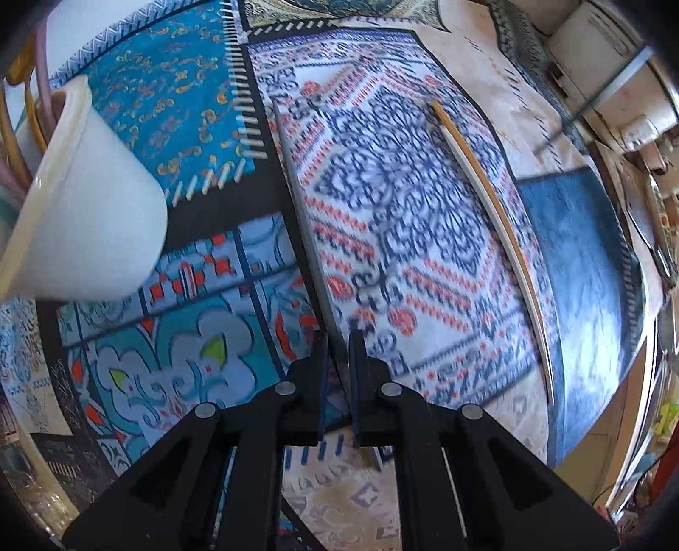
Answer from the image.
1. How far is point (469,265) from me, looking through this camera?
~5.7in
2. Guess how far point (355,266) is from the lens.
~5.3in
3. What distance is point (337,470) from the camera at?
~4.6in
